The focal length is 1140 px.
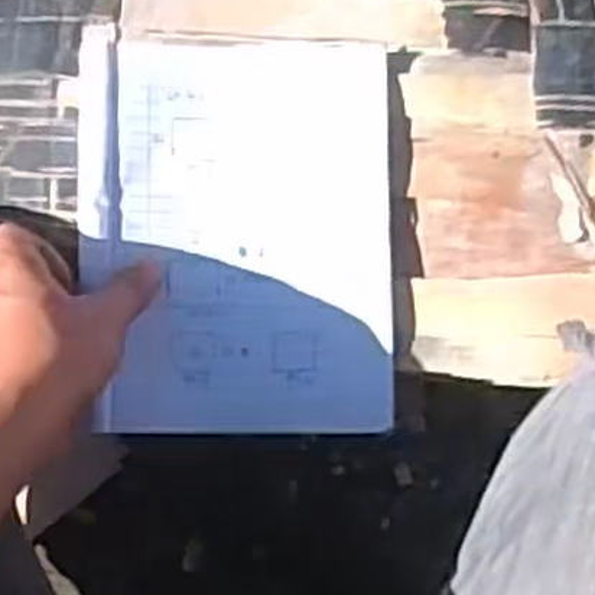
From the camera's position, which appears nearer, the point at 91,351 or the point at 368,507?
the point at 91,351

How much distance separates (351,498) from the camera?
70.3cm

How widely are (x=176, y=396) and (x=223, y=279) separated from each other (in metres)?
0.064

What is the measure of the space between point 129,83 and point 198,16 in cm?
6.0

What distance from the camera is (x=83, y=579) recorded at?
0.698 m

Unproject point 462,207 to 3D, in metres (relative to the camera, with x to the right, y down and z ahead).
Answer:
(0.087, -0.048, 0.606)

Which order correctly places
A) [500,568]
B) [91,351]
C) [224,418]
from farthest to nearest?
[224,418], [91,351], [500,568]

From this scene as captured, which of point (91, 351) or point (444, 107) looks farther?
point (444, 107)

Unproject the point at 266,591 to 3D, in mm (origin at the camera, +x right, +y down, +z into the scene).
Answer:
(-19, 178, 703)

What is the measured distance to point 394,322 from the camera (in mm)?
592

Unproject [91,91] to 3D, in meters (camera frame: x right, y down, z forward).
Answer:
(-0.107, -0.107, 0.581)

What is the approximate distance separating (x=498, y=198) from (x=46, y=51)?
0.258 metres

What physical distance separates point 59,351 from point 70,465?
23.3 centimetres

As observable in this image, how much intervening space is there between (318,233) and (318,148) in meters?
0.045

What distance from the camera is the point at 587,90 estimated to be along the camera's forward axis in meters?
0.600

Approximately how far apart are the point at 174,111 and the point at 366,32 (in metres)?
0.113

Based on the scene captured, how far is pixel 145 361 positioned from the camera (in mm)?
577

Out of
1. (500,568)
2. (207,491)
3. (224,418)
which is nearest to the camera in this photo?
(500,568)

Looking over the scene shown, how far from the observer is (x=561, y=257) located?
0.602m

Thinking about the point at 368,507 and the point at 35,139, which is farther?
the point at 368,507

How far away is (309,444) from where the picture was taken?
27.61 inches

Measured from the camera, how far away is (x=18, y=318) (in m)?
0.492

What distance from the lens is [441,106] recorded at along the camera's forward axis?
1.989 ft
